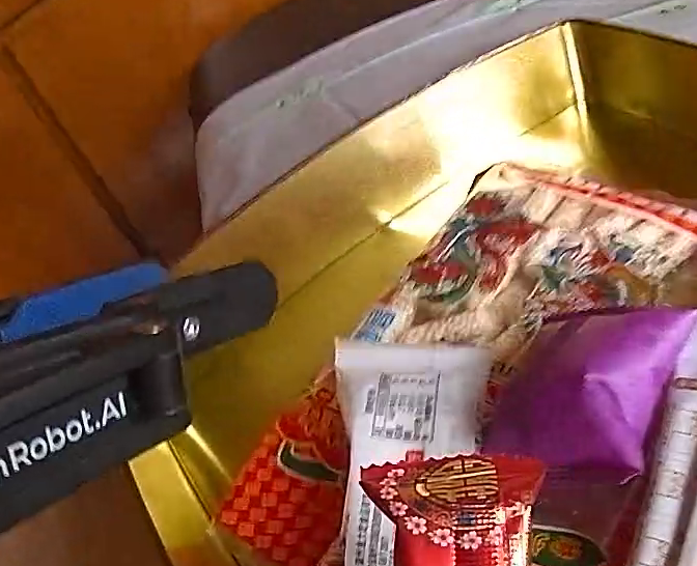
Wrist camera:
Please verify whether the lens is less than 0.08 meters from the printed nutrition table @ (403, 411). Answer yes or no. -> no
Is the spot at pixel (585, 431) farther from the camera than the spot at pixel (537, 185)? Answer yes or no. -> no
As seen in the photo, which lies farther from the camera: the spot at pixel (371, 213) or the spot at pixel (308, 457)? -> the spot at pixel (371, 213)
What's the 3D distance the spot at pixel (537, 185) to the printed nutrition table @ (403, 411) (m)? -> 0.119 meters
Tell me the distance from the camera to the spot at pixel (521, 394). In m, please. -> 0.165 meters
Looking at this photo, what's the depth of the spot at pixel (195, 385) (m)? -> 0.276 meters
